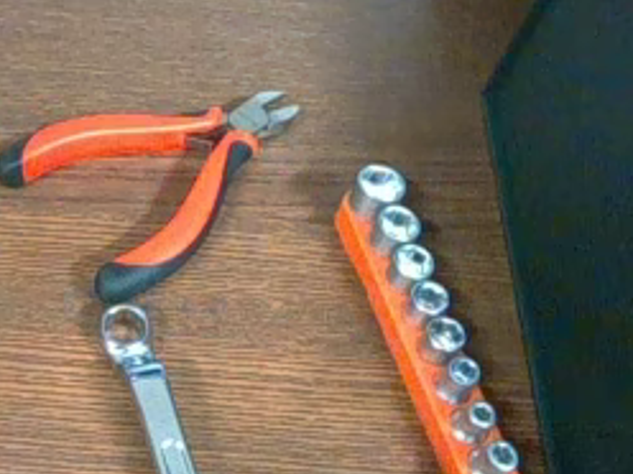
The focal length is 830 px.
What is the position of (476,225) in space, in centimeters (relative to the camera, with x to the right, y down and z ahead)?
(5.4, -0.3, 30.9)

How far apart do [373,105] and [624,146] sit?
10.5cm

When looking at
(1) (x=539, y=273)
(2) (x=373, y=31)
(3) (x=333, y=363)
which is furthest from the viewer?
(2) (x=373, y=31)

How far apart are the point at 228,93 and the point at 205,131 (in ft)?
0.108

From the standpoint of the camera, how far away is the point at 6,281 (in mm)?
244

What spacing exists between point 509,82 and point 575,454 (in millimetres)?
152

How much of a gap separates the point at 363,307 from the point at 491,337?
4.2cm

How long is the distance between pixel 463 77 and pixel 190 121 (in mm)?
124

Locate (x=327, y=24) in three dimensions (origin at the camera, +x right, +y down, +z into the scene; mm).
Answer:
(3, -87, 359)

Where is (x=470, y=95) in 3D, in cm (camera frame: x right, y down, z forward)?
(5.8, -5.5, 35.1)

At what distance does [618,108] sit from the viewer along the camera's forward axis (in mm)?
262

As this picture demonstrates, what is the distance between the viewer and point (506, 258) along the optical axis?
0.995ft

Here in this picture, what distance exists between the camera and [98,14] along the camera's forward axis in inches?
12.98

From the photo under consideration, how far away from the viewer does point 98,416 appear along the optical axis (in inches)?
8.91

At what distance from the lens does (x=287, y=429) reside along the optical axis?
240mm

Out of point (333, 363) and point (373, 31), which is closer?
point (333, 363)

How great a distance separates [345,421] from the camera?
247 millimetres

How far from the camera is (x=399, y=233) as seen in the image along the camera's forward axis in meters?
0.268

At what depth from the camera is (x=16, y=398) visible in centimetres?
22.3

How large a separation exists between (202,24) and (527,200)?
14.2cm

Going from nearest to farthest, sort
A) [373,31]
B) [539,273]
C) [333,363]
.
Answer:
[333,363] < [539,273] < [373,31]
